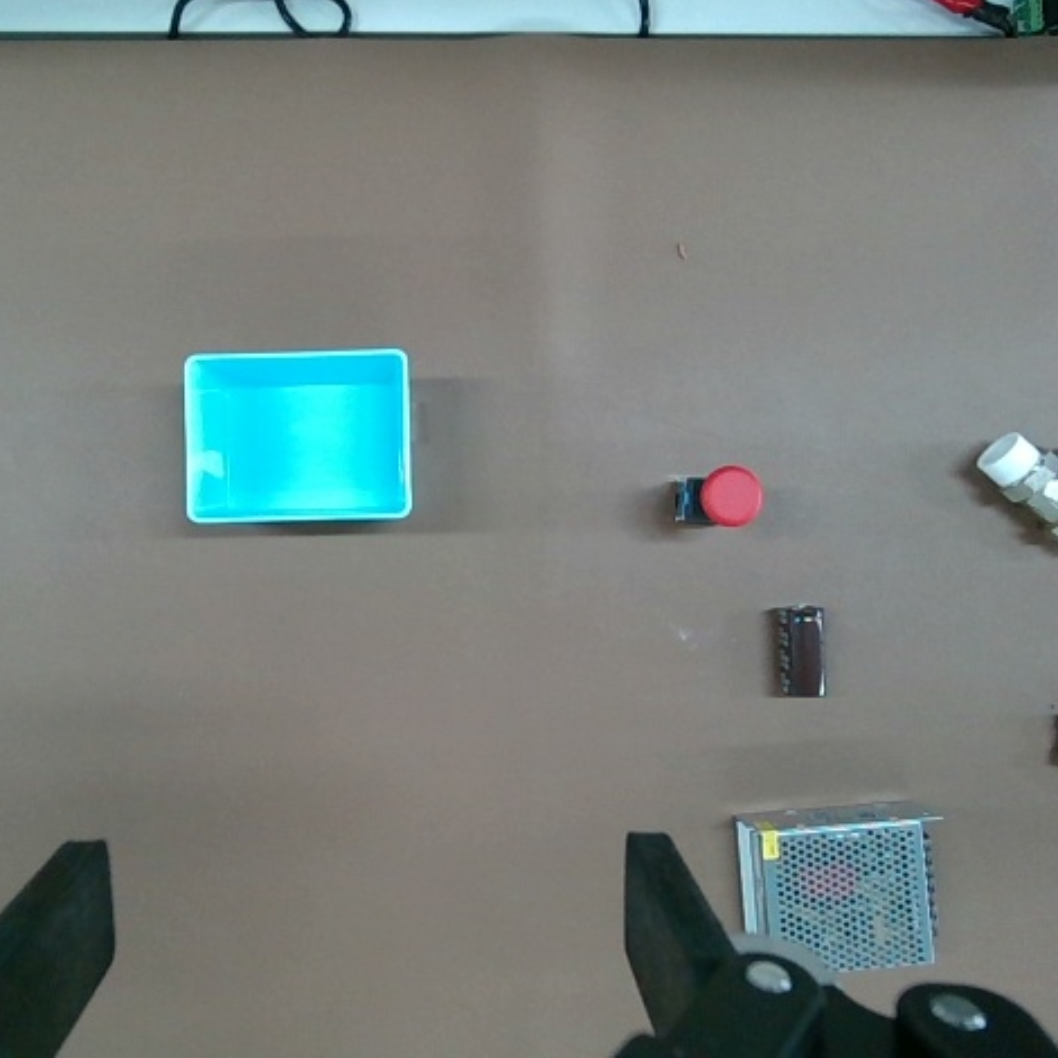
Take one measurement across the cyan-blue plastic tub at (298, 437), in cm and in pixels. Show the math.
True size ≈ 12.0 cm
Edges: (295, 351), (299, 520)
Size in the image = √((299 − 295)² + (520 − 351)²) = 169 px
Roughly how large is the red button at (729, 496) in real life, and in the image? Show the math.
True size ≈ 3.9 cm
Edges: (701, 496), (761, 496)
Size in the image = 761 − 701 = 60 px
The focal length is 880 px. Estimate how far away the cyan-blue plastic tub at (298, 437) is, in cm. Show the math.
Depth = focal length × true size / size in the image = 880 × 12.0 / 169 = 62.5 cm
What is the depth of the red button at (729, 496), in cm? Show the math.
Depth = focal length × true size / size in the image = 880 × 3.9 / 60 = 57.2 cm
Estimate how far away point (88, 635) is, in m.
0.63
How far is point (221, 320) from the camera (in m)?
0.63
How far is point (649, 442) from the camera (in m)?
0.63
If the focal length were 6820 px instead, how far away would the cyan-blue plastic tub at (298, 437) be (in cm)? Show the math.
Depth = focal length × true size / size in the image = 6820 × 12.0 / 169 = 484.3 cm
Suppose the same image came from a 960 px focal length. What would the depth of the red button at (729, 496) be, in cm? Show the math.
Depth = focal length × true size / size in the image = 960 × 3.9 / 60 = 62.4 cm
